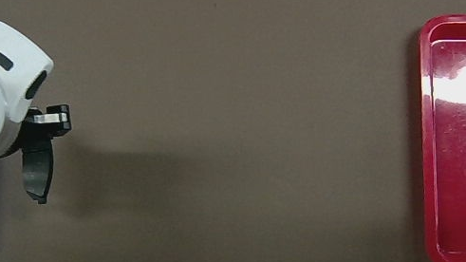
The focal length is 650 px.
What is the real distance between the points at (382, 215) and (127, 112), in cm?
36.2
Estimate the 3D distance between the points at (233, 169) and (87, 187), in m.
0.193
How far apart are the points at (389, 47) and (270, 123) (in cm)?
19.2
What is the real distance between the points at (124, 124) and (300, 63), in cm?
25.0
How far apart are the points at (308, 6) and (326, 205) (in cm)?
27.1
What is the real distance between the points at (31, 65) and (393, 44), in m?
0.505
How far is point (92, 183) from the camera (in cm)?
85.2
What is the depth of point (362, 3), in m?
0.881
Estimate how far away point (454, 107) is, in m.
0.861
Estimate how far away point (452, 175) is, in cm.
85.0
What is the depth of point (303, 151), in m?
0.854
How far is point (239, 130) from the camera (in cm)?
86.0
